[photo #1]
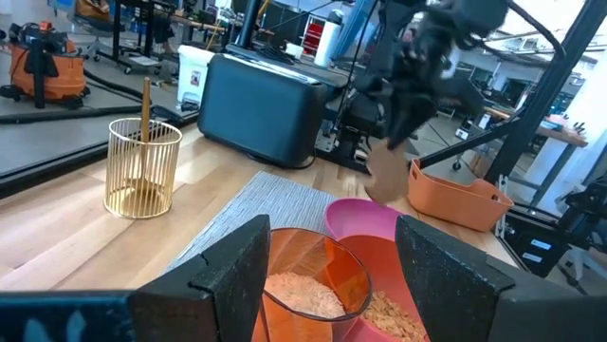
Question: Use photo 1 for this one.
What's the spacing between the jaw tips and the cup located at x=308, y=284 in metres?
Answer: 0.156 m

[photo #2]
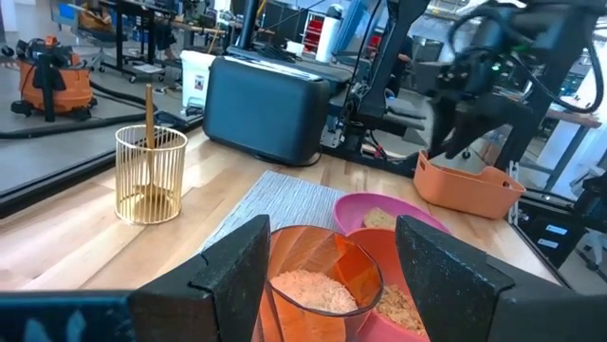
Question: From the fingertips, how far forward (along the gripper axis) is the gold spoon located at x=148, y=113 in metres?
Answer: 0.207 m

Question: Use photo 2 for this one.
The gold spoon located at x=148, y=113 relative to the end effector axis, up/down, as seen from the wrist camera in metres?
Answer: 0.009 m up

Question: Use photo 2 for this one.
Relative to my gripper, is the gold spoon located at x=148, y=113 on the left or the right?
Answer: left

